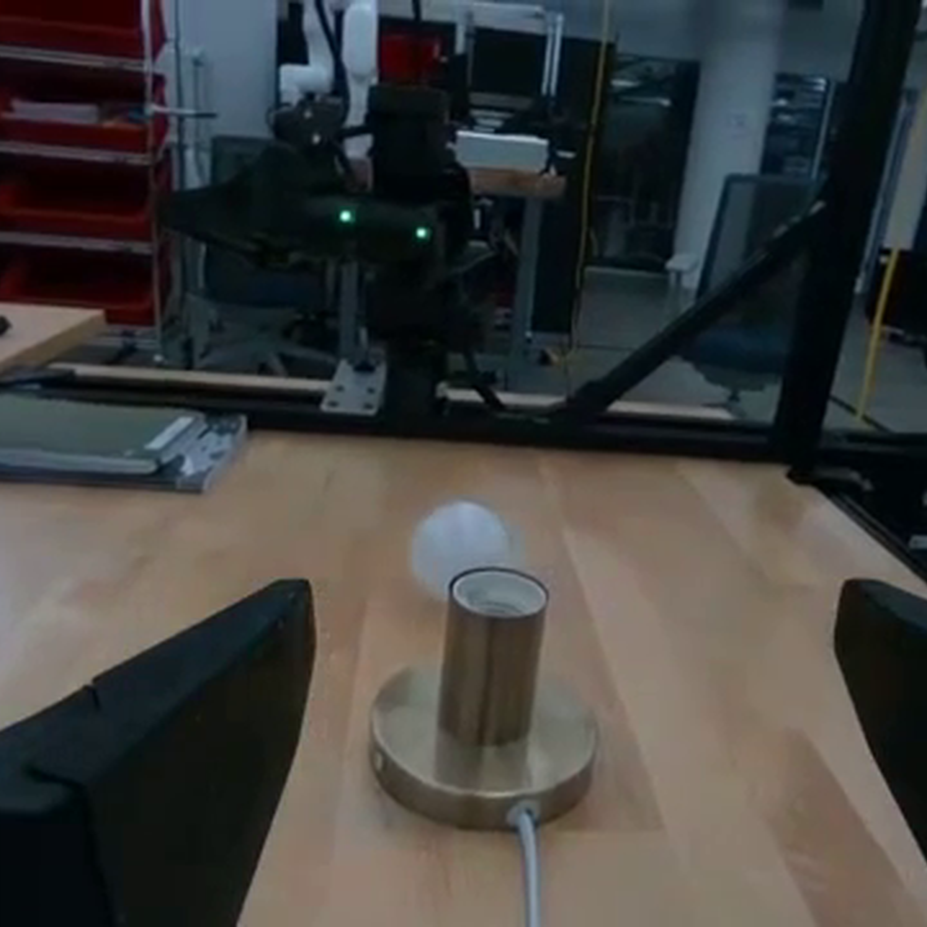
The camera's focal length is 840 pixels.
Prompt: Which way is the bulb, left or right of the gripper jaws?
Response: left

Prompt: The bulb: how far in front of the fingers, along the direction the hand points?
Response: 0.331m

